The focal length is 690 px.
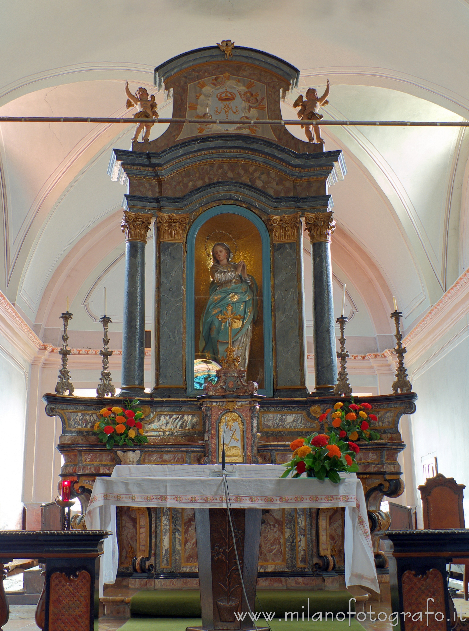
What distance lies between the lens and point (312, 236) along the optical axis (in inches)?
327

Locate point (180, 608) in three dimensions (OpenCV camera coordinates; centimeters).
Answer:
(-42, 231, 542)

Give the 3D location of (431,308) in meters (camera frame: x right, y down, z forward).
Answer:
(3.55, -0.13, 12.35)

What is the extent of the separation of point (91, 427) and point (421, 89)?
22.3 ft

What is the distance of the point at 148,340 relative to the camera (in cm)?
1523

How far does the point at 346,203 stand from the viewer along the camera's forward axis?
14797 millimetres

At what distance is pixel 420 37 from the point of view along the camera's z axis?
29.7 ft

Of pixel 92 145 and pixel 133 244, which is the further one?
pixel 92 145

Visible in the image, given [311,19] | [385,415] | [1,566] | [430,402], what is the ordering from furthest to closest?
[430,402] > [311,19] > [385,415] > [1,566]

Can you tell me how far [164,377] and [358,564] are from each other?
3.57 metres

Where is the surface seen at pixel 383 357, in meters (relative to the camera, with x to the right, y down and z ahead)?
(3.31, 0.94, 15.34)

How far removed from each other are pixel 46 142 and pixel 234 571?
10.3 metres

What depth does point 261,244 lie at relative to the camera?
8555 mm

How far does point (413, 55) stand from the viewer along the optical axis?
954cm

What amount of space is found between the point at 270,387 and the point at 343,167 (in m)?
2.96

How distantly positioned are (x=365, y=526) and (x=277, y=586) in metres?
1.71

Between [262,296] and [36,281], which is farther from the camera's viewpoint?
[36,281]

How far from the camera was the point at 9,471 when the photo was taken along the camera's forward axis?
12.8 m

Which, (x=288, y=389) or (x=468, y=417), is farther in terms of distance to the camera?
(x=468, y=417)

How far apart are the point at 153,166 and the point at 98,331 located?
25.8ft

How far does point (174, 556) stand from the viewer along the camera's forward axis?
246 inches

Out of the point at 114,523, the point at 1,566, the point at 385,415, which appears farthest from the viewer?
the point at 385,415

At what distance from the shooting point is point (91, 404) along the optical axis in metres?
7.12
